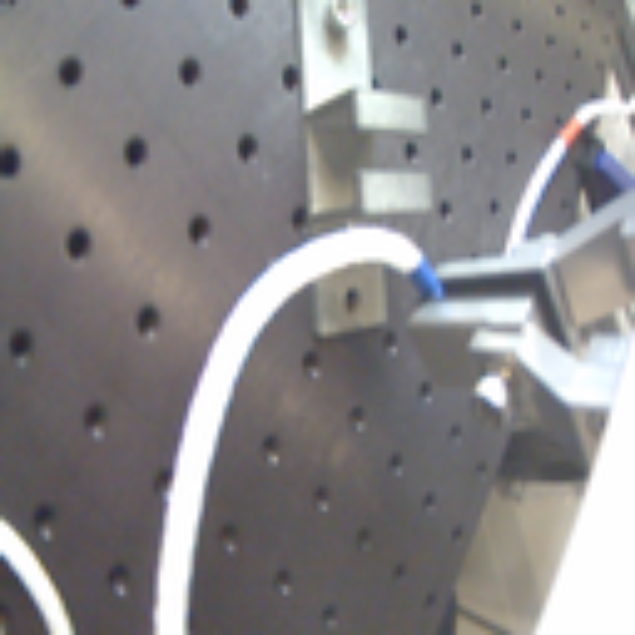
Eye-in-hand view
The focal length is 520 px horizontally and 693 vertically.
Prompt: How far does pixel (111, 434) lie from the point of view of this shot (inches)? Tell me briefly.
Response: From the lens, pixel (111, 434) is about 5.1 inches away.

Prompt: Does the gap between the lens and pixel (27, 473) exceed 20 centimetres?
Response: nope

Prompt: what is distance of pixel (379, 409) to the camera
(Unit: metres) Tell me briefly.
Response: Pixel (379, 409) lies at roughly 0.186 metres from the camera.

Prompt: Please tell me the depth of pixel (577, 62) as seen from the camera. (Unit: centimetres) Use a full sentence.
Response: Seen from the camera, pixel (577, 62) lies at a depth of 28.0 centimetres.

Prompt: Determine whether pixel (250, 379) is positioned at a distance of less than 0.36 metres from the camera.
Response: yep

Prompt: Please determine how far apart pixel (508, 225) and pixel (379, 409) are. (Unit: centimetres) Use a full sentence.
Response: Taking depth into account, pixel (508, 225) and pixel (379, 409) are 9.9 centimetres apart.

